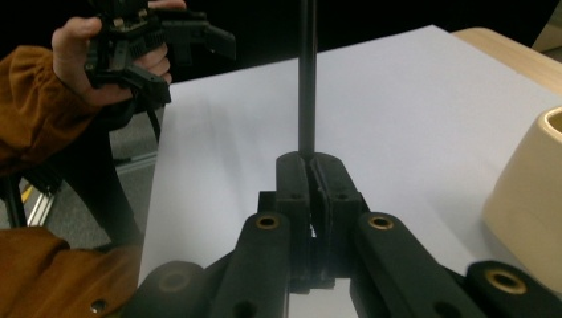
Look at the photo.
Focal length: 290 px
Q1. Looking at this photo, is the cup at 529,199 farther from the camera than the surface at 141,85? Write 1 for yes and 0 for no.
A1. 0

